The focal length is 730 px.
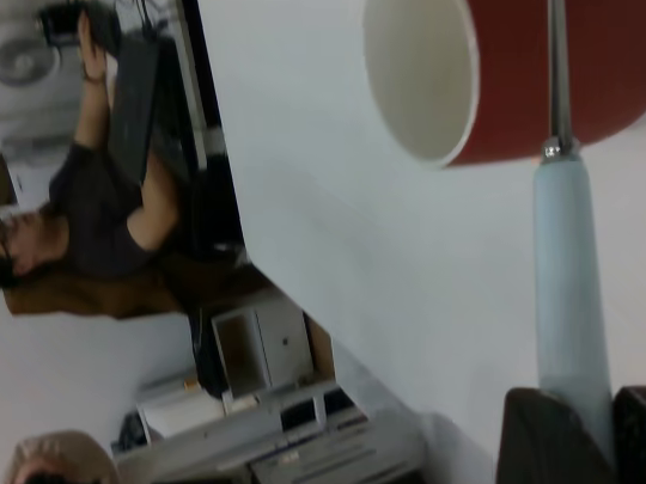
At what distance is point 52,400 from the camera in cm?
313.9

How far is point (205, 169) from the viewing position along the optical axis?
129.2cm

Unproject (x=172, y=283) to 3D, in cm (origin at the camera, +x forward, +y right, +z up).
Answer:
(207.2, -43.0, -12.0)

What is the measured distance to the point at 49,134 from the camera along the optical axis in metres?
2.892

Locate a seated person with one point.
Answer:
(75,213)

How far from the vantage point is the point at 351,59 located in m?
0.482

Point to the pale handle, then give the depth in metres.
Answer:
(571, 274), 0.128 metres

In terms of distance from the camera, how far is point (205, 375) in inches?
113.00

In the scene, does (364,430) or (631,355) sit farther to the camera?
(364,430)

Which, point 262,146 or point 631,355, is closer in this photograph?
point 631,355

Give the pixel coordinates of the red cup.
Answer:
(542, 47)

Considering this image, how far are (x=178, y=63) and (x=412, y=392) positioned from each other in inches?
33.99

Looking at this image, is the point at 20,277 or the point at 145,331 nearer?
the point at 20,277

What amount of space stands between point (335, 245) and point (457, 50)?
365 millimetres

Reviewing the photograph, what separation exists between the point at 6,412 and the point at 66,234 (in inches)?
54.61

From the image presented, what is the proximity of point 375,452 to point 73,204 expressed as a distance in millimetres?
1256

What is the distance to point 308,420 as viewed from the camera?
1.616 metres

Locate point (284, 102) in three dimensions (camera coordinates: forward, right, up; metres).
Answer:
(0.615, -0.033, 0.118)

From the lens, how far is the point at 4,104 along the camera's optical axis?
9.081ft

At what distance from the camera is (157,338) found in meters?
3.295
